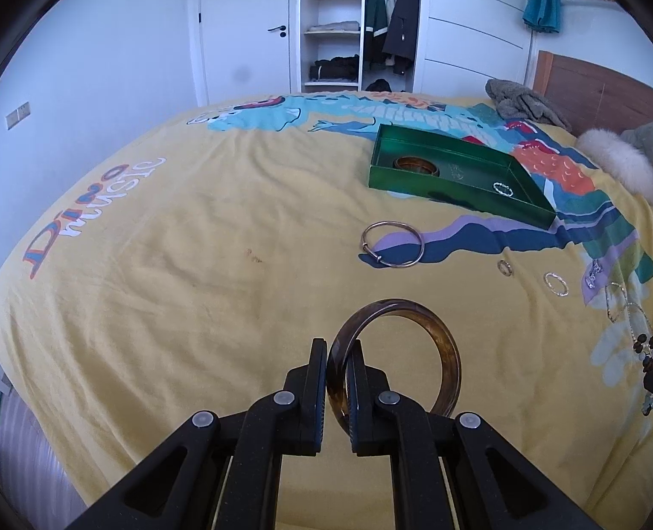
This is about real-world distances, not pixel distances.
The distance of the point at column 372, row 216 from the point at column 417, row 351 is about 0.172 m.
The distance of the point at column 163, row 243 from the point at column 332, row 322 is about 0.219 m.
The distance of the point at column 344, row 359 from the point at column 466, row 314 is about 0.158 m.
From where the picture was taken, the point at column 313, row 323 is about 0.208 m away.
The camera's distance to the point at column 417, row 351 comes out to 0.188 m.
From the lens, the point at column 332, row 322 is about 0.209 m away.
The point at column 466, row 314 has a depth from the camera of 0.208 m.
